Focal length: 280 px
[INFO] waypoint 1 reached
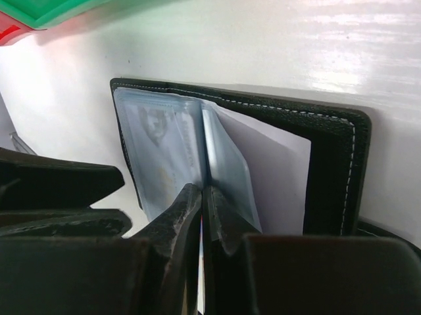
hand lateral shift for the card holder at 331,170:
Right 1.9 inches
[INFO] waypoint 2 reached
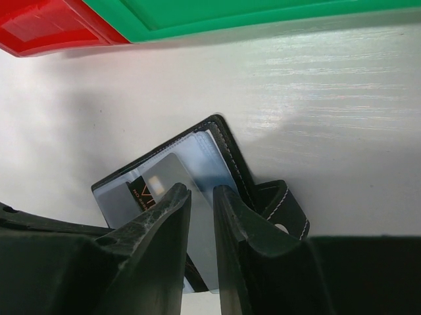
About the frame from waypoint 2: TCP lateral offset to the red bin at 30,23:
Left 3.5 inches
